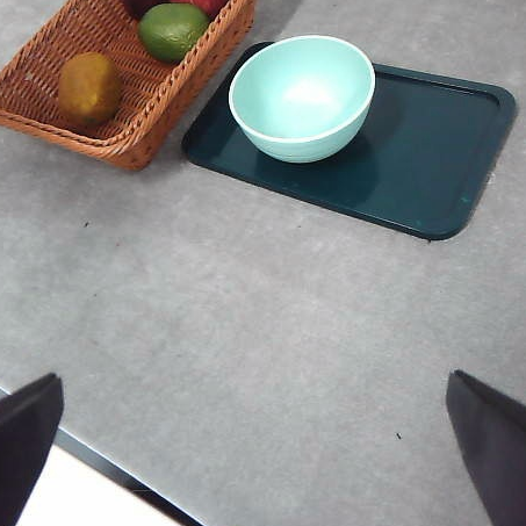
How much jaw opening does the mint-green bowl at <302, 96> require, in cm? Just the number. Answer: 11.8
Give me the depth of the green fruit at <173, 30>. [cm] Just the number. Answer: 50.8
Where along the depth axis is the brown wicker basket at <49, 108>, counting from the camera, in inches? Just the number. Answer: 21.7
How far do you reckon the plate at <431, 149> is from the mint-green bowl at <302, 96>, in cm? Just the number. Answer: 12.4
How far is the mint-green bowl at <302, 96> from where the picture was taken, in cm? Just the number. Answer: 47.7
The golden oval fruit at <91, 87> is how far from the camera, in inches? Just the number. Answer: 19.4
